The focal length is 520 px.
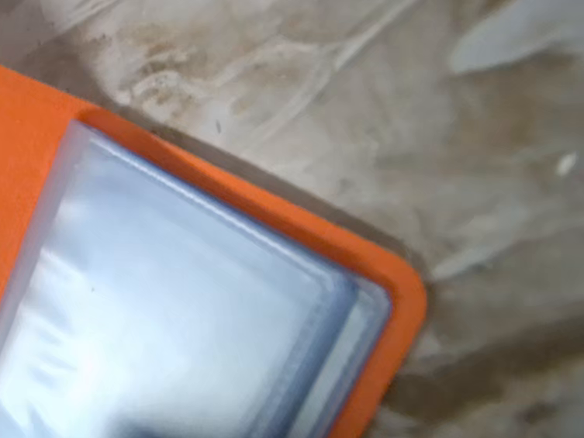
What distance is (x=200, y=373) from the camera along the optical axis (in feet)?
0.308

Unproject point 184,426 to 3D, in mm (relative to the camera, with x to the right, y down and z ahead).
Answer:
(-19, 35, 94)

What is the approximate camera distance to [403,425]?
94 millimetres

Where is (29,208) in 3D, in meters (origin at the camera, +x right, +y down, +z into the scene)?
(-0.056, -0.002, 0.104)

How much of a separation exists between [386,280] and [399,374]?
1.4cm

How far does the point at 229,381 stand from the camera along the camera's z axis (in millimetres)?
93

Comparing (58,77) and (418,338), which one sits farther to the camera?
(58,77)

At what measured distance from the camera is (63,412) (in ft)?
0.326

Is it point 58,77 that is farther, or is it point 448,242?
point 58,77

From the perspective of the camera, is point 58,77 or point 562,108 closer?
point 562,108

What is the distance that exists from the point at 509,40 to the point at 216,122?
4.7 cm

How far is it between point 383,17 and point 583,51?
2.7cm

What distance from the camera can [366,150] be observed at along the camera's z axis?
0.319 feet

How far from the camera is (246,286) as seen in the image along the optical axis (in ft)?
0.304

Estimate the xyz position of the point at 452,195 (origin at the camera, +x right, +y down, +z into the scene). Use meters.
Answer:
(0.023, -0.003, 0.094)

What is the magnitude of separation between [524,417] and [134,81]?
8.6 centimetres

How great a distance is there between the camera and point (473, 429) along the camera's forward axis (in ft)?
0.300

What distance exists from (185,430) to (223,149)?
0.050 metres

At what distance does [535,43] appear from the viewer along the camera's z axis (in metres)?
0.092

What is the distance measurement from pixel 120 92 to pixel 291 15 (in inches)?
1.51

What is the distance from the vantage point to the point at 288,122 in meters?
0.101
